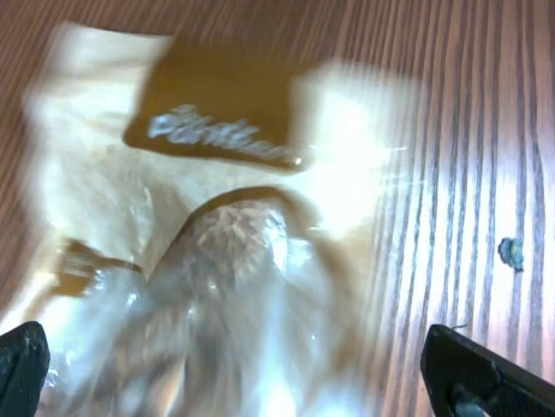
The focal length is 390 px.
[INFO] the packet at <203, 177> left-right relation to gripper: Left.
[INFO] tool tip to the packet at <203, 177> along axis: 10 centimeters.
